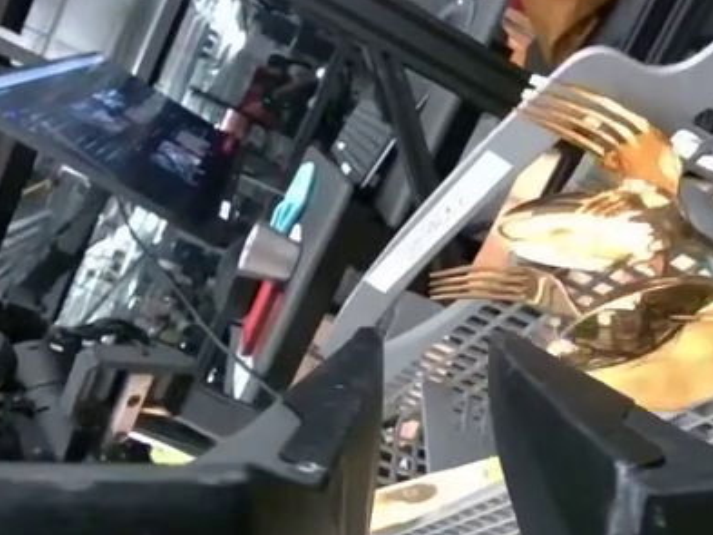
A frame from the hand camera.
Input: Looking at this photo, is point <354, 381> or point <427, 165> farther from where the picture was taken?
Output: Point <427, 165>
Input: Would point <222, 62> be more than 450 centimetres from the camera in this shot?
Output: No
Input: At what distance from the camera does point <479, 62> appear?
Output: Approximately 43.2 centimetres
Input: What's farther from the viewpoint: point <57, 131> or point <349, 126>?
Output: Point <349, 126>
